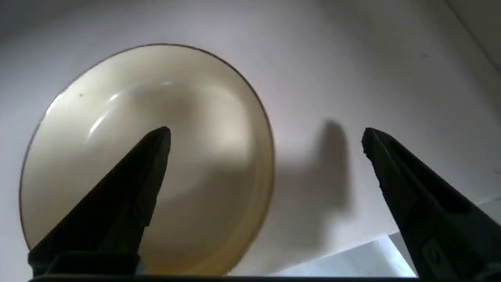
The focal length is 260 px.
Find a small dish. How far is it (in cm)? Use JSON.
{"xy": [199, 157], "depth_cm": 16.2}
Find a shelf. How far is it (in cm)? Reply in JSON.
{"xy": [368, 70], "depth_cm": 15.5}
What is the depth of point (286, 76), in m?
0.16
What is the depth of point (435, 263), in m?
0.08
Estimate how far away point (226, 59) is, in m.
0.17
